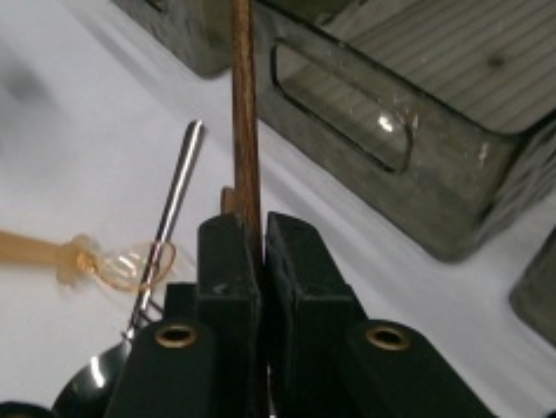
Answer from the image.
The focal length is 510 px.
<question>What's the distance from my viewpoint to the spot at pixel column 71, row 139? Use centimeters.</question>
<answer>29.1 centimeters</answer>
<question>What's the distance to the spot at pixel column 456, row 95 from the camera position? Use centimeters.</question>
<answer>29.8 centimeters</answer>
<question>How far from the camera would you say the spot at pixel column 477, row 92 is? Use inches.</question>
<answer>11.8 inches</answer>
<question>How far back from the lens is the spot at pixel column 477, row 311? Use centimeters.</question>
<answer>21.7 centimeters</answer>
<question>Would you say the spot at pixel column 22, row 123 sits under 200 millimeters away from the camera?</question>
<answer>no</answer>
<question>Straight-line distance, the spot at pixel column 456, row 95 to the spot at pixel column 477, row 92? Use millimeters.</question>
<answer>11 millimeters</answer>
